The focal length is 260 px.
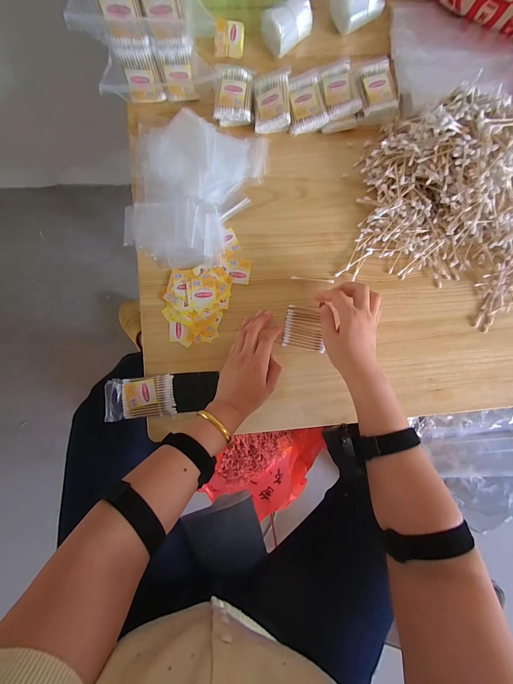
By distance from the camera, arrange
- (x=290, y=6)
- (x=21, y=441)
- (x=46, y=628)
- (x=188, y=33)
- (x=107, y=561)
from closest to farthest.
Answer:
(x=46, y=628)
(x=107, y=561)
(x=188, y=33)
(x=290, y=6)
(x=21, y=441)

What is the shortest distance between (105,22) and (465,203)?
1.815 feet

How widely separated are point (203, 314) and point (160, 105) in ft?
1.203

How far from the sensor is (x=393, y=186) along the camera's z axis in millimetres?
428

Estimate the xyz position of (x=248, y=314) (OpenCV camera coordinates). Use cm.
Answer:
(-1.4, -4.6, 43.9)

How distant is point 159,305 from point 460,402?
52.5 centimetres

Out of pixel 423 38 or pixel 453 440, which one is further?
pixel 453 440

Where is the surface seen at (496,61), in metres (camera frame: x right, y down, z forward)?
(0.388, -0.453, 0.428)

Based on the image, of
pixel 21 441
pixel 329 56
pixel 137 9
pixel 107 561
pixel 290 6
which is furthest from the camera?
pixel 21 441

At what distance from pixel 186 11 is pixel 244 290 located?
37.3 cm

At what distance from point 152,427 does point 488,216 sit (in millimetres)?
619

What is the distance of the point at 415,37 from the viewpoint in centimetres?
45.3

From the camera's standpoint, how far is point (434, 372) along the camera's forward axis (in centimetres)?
44.1

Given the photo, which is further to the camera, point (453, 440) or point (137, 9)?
point (453, 440)

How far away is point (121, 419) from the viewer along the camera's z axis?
0.414m

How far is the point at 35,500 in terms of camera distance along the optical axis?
3.298 feet

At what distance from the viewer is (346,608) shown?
1.330 feet

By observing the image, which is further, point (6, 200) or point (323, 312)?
point (6, 200)

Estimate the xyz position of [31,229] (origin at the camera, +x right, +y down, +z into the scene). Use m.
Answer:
(-0.760, -0.381, 0.895)

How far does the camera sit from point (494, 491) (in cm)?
82.6

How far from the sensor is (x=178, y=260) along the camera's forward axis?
1.414 ft

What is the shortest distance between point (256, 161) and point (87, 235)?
84.4 cm

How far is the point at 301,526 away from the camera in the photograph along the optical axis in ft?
1.559
